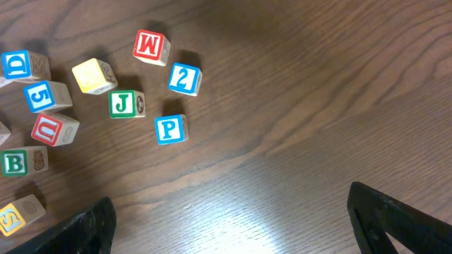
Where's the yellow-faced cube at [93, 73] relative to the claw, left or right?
left
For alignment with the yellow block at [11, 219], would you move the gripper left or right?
left
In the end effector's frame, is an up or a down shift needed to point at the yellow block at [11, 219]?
down
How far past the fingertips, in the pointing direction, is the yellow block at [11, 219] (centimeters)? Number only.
12.1
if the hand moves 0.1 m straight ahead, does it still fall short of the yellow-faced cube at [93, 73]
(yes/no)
yes
